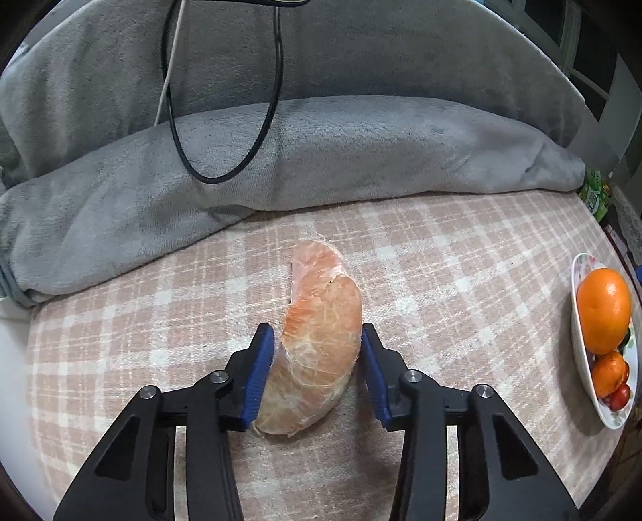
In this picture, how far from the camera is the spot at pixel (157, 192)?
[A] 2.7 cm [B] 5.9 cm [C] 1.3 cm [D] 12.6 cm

D

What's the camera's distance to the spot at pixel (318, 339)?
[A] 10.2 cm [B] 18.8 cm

A

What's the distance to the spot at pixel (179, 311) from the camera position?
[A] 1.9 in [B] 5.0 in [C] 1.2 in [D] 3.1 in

B

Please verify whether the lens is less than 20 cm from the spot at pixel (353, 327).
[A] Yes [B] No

A

